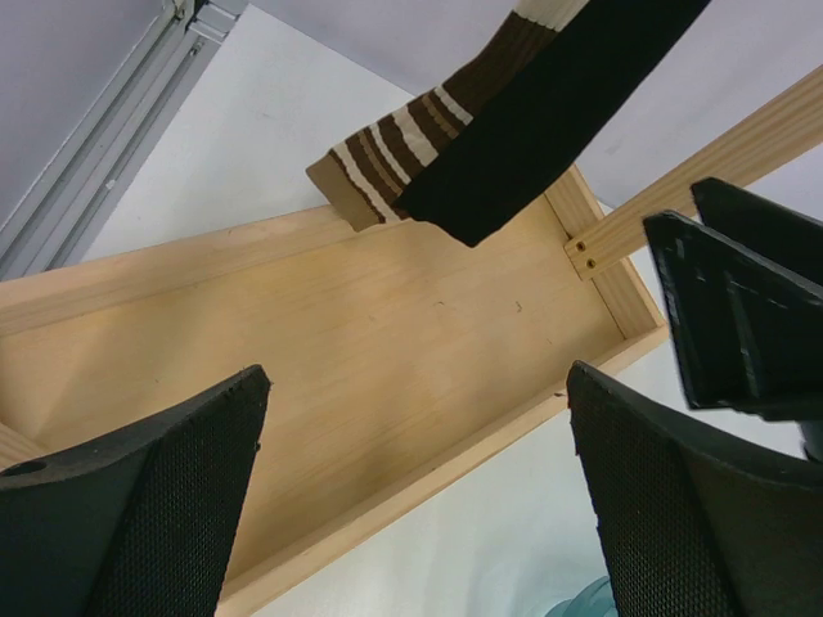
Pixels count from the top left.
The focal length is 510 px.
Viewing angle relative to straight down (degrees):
33
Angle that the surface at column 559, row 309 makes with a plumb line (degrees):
89
